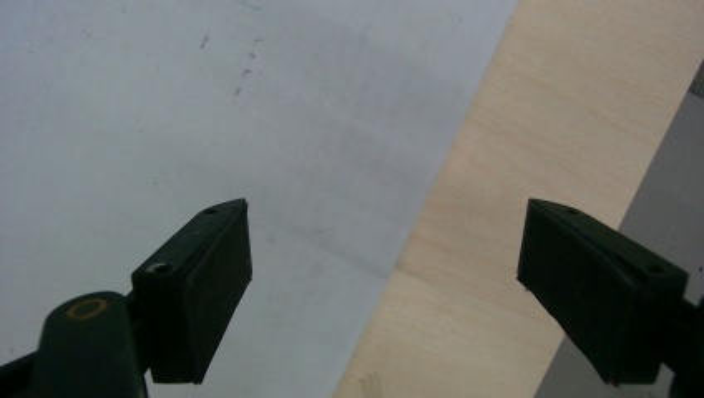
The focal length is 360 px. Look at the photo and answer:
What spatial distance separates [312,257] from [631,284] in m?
0.155

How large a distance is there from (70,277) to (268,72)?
6.33 inches

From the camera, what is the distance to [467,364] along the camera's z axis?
0.714 feet

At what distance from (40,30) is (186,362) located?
8.69 inches

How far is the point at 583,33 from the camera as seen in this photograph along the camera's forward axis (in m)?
0.202

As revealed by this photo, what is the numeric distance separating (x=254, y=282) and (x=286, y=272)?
1.9 cm

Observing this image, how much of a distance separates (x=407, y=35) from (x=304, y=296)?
0.502 feet

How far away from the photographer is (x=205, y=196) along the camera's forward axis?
7.83 inches

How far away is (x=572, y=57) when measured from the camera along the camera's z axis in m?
0.203

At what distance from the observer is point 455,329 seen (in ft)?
0.708

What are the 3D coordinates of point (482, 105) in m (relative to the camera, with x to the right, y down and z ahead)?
(0.075, -0.053, 0.205)

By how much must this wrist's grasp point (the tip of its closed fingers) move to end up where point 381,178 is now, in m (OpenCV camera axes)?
(0.007, -0.018, 0.085)

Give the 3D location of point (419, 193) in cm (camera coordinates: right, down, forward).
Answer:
(3.7, -0.3, 19.8)

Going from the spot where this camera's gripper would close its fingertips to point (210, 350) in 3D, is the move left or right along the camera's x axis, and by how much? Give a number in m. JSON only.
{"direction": "left", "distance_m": 0.039}

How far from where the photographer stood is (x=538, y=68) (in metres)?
0.204

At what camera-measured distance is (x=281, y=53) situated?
193 millimetres

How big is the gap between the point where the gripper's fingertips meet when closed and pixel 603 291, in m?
0.060

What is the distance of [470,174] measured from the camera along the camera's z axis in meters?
0.208

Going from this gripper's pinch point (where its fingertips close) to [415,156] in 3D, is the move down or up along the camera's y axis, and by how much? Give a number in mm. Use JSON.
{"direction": "up", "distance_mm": 29}

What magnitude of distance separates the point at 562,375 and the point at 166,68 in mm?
1072

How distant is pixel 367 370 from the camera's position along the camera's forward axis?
8.58 inches

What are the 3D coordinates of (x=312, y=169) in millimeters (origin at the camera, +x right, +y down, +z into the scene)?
(-21, -16, 197)
